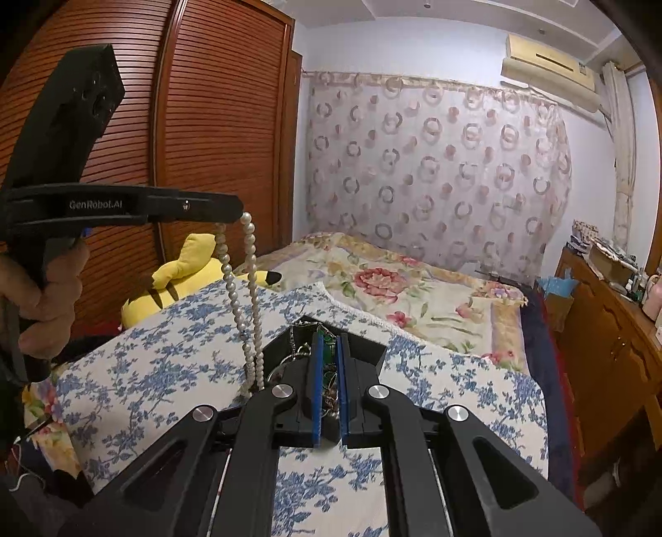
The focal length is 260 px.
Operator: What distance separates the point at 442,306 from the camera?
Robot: 1.029 meters
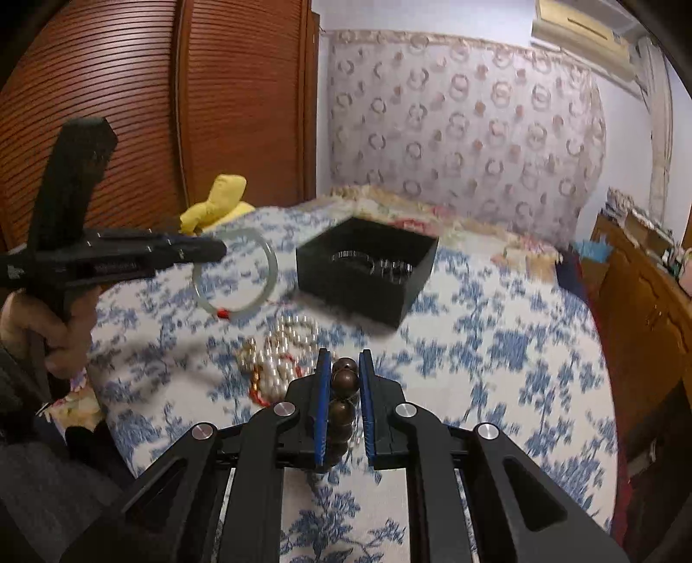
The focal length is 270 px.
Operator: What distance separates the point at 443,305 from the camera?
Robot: 0.302 meters
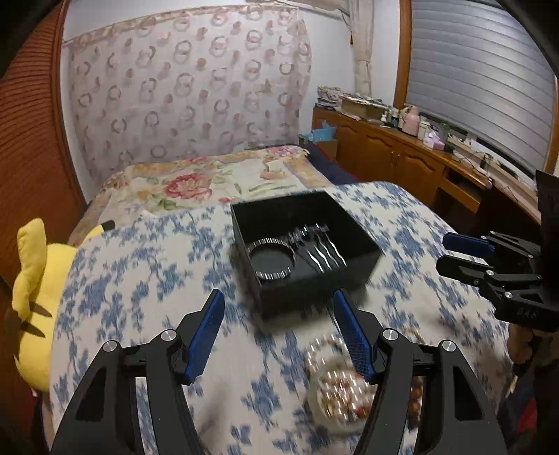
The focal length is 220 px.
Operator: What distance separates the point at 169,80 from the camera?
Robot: 1.285 meters
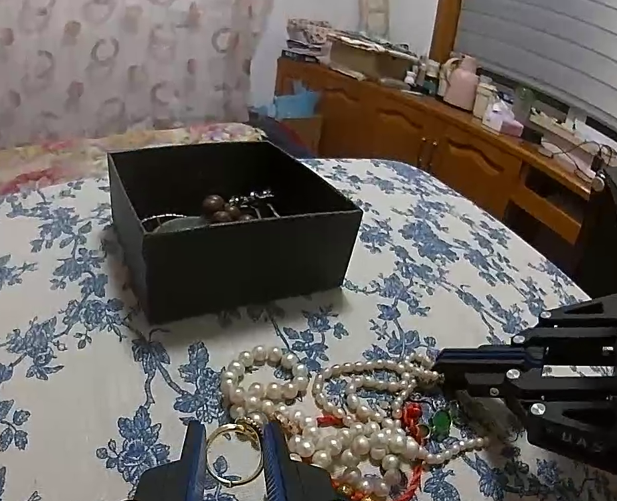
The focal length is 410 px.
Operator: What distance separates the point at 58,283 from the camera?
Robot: 0.220 meters
